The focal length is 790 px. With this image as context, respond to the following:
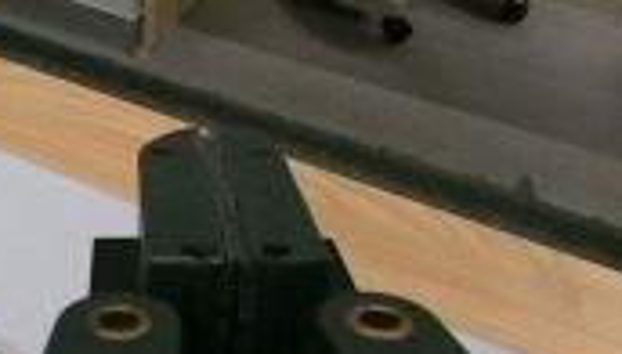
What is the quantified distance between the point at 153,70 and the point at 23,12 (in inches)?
12.92

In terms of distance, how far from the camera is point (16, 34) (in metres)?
1.586

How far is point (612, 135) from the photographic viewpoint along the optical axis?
1.743 meters

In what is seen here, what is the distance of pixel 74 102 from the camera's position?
1.451 feet

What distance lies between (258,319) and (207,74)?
1569mm

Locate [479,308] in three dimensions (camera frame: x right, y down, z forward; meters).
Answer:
(0.074, 0.060, 0.387)

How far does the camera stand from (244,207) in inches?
3.68

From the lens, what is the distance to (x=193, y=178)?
103mm

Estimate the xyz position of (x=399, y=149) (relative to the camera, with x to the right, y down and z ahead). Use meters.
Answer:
(0.157, -0.052, 1.551)

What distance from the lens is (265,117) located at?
5.066 ft

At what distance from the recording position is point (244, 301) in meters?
0.082

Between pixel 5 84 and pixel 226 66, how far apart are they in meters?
1.220

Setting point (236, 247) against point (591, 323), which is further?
point (591, 323)

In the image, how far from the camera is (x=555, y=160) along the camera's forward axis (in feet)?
5.338

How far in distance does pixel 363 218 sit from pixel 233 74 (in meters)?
1.258

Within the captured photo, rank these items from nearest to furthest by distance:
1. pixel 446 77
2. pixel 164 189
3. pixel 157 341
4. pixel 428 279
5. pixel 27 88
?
pixel 157 341
pixel 164 189
pixel 428 279
pixel 27 88
pixel 446 77

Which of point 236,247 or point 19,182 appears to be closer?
point 236,247

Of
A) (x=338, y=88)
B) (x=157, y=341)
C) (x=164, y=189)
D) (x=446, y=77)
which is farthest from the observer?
(x=446, y=77)

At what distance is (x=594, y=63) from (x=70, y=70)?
47.11 inches

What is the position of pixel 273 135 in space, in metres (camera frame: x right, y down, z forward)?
(-0.077, -0.079, 1.510)

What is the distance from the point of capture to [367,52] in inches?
71.35

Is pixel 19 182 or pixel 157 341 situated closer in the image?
pixel 157 341

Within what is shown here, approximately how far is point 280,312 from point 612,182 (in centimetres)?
162.1
